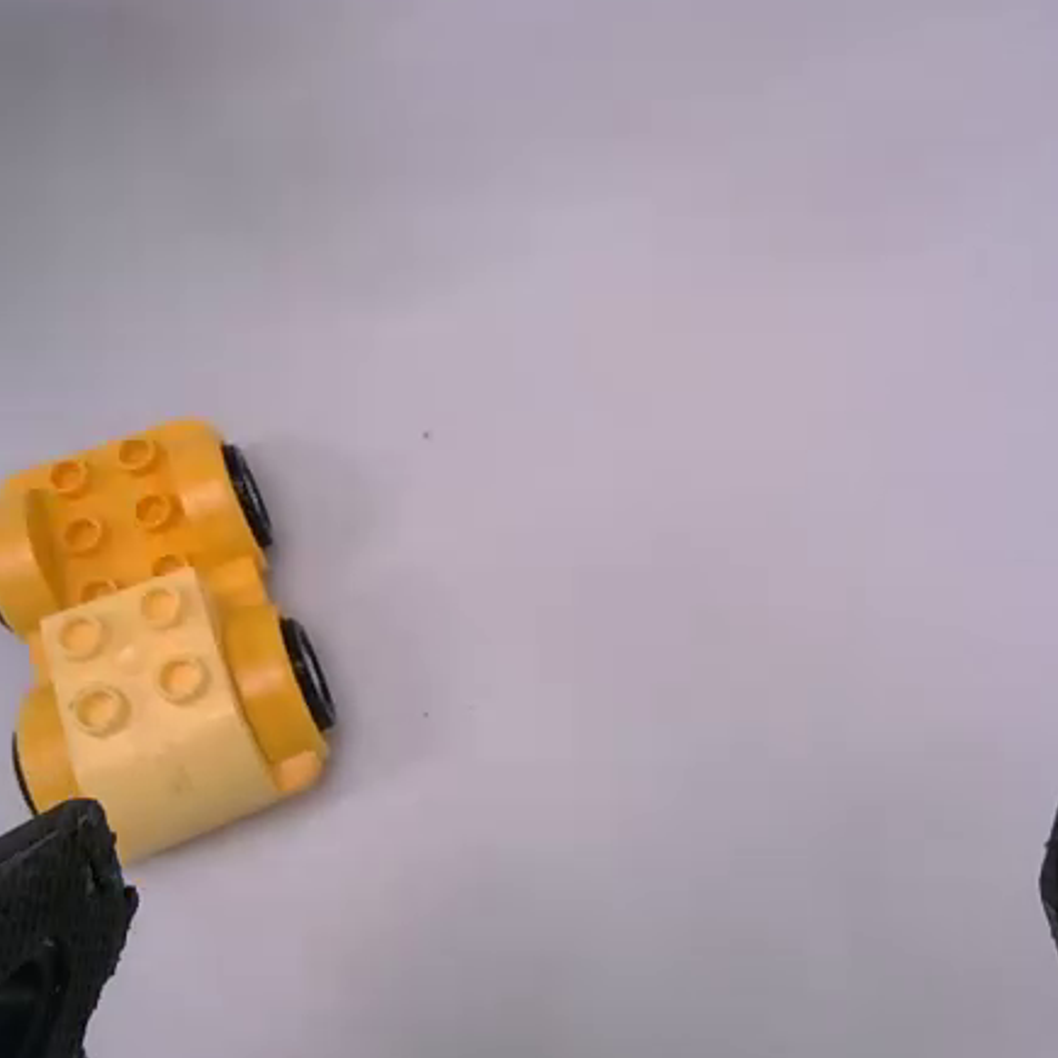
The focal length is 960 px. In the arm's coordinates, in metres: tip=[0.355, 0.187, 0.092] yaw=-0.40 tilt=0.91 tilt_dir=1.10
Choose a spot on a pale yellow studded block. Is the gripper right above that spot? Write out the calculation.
Pale yellow studded block: pixel (149, 723)
Spot straight below the gripper: (540, 915)
Offset right in the image ≈ -0.078 m
Offset up in the image ≈ 0.033 m
Image right, in the arm's axes = (cos(yaw), sin(yaw)) = (cos(-0.40), sin(-0.40)) = (0.921, -0.389)
Image up, in the arm's axes = (-sin(yaw), cos(yaw)) = (0.389, 0.921)
Move = offset right × image right + offset up × image up = -0.078 × (0.921, -0.389) + 0.033 × (0.389, 0.921) = (-0.059, 0.061) m
New position = tip + move = (0.355, 0.187) + (-0.059, 0.061) = (0.296, 0.248) m
Length of the move = √((-0.059)² + 0.061²) = 0.085 m
Lined up (within 0.02 m)? 0.085 ≥ 0.02, so no
